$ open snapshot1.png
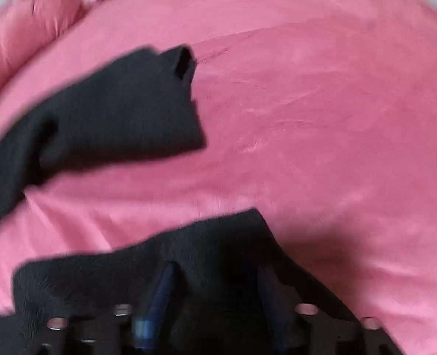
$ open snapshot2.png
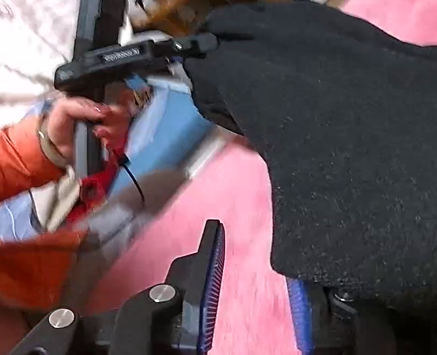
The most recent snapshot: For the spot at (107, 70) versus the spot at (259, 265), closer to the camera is the spot at (259, 265).
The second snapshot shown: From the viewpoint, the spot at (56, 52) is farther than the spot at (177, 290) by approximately 113.0 cm.
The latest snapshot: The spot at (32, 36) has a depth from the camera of 114.4 cm.
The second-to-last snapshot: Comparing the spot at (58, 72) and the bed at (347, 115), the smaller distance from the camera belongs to the bed at (347, 115).
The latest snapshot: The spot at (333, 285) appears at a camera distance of 7.6 cm.
